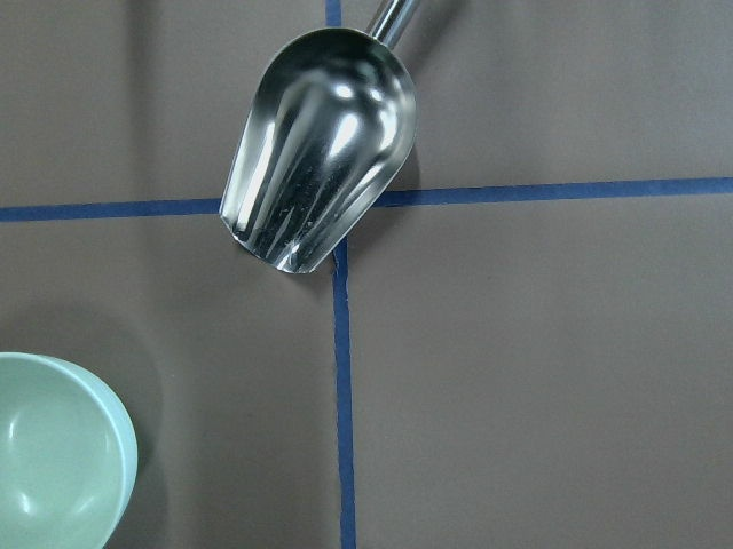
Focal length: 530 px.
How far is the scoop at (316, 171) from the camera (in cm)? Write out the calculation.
True span ≈ 14.9 cm
Opposite edges: (283, 270), (363, 32)
Span in the image = √((363 - 283)² + (270 - 32)²) = 251 px
Distance = focal length · true span / span in the image = 530 · 14.9 / 251 = 31.5 cm
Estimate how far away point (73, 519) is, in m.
0.34
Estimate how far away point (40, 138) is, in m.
0.36
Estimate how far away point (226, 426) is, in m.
0.35
